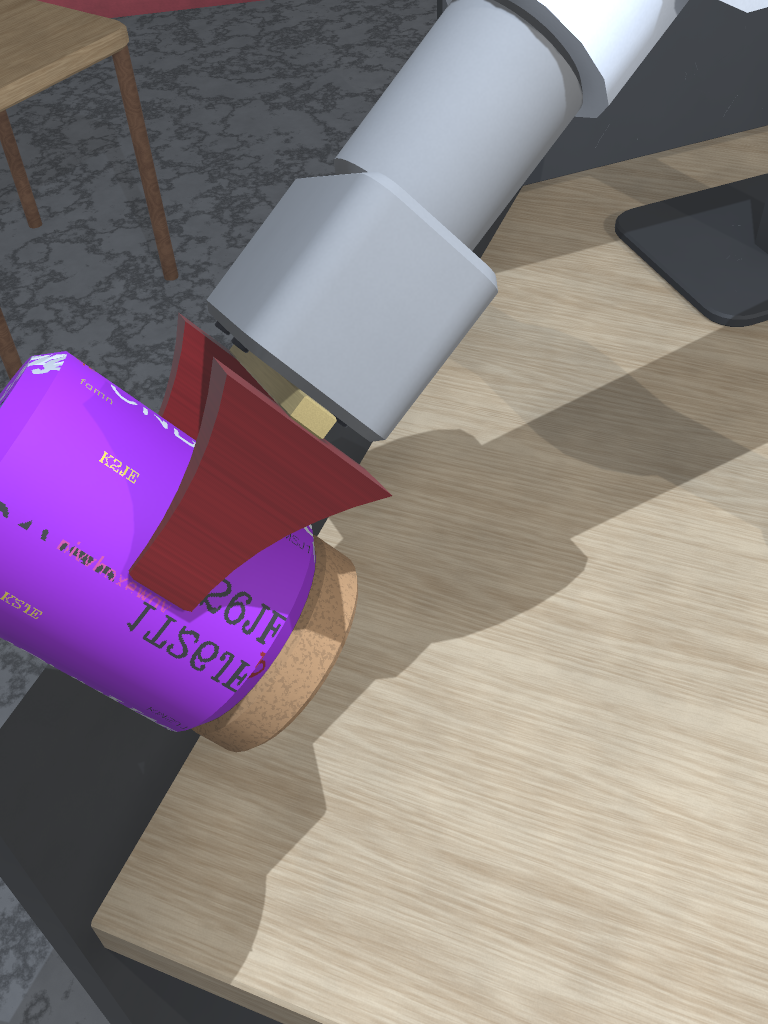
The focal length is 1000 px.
Prompt: the jar at pixel (87, 542) further from lens than the surface at (192, 173)
(Y/N)
Response: N

Prompt: Say how far the jar at pixel (87, 542) is from the surface at (385, 31). Roughly is fine.
Response: I get 280 centimeters.

Prompt: Depth check: which is nearer the camera, the surface at (192, 214) or the surface at (730, 147)?
Response: The surface at (730, 147) sits closer.

Prompt: Which one is more distant from the lens: the surface at (603, 8) or the surface at (385, 31)?
Response: My answer is the surface at (385, 31).

Prompt: Need depth of the surface at (725, 1018) from the camera. Roughly is fine.
Response: Somewhere near 41 centimeters.

Prompt: Compute the depth of the surface at (96, 466) in camera coordinates. Roughly is fine.
Response: 23 centimeters from the camera.

Prompt: Any idea how far the surface at (725, 1018) is from the surface at (96, 466)? Roughly is fine.
Response: Around 35 centimeters.

